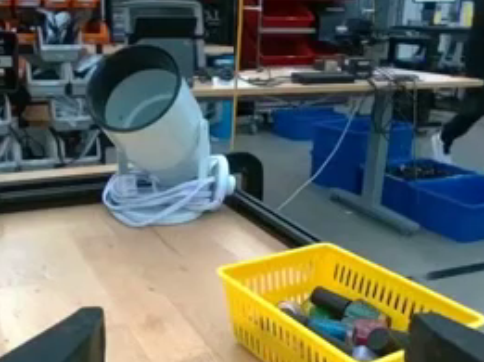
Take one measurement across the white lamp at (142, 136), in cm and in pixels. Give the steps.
Real span: about 19.9 cm
Opposite edges: (105, 62), (185, 221)
Span in the image = sqrt((185 - 105)^2 + (221 - 62)^2) = 178 px
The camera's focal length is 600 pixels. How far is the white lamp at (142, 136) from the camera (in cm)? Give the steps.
Distance = focal length * real span / span in the image = 600 * 19.9 / 178 = 67.1 cm
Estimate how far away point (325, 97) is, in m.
2.477
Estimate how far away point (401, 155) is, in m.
3.311
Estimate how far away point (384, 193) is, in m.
3.131
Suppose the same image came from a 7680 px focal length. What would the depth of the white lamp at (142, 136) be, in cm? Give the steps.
Distance = focal length * real span / span in the image = 7680 * 19.9 / 178 = 858.6 cm
